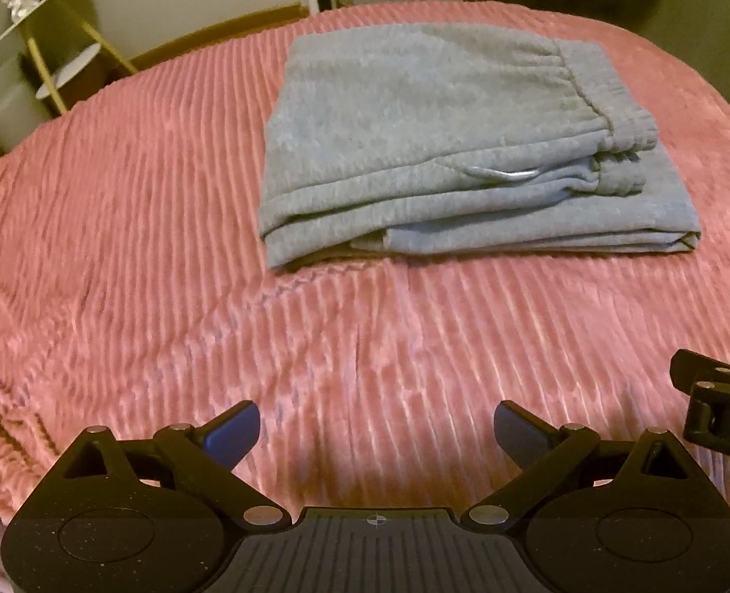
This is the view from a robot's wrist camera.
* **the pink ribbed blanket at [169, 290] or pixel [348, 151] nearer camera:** pixel [348, 151]
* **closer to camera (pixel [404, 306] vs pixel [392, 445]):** pixel [392, 445]
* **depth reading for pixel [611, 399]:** 18.3 cm
